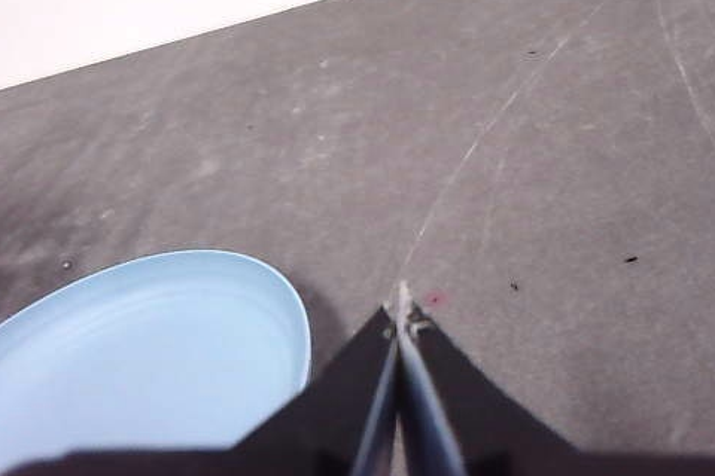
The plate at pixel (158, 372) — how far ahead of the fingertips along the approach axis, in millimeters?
149 mm forward.
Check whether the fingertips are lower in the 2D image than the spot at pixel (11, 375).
No.
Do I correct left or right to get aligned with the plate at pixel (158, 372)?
Left!
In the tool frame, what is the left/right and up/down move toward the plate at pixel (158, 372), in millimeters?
113 mm left, then 122 mm down.
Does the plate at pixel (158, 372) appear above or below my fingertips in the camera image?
Below.
